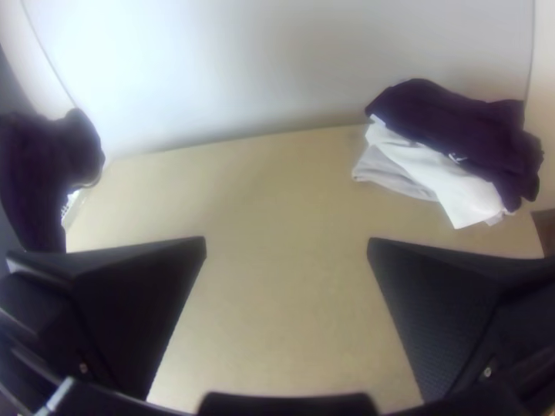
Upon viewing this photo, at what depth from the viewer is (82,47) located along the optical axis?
0.707 m

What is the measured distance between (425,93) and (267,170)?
349 millimetres

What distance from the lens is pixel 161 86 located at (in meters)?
0.811

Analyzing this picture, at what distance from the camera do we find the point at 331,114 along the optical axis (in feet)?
2.490

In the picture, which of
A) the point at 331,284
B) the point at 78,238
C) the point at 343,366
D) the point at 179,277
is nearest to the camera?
the point at 179,277

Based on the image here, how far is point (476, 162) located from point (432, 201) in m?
0.105

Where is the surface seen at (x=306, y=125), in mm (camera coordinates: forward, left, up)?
(817, -92, 262)

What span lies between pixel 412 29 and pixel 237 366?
30.90 inches

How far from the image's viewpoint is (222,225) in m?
0.499

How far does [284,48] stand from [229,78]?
20.4cm

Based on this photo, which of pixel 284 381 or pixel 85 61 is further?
pixel 85 61

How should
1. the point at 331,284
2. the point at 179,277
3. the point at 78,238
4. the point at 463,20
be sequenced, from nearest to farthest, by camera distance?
the point at 179,277, the point at 331,284, the point at 463,20, the point at 78,238

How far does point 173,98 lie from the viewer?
84.4 centimetres

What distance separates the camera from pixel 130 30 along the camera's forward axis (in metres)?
0.636

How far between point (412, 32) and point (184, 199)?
0.694 metres

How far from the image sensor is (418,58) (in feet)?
1.774

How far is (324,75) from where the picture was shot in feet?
2.158

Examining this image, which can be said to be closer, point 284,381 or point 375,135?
point 284,381

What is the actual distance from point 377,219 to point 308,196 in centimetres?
13.2

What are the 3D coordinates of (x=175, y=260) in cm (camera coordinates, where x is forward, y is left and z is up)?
(8.5, 3.5, -1.8)

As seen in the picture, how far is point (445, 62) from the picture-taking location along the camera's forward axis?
51.9 cm

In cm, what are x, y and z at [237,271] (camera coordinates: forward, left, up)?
(42.4, 6.5, -10.5)

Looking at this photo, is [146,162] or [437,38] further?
[146,162]
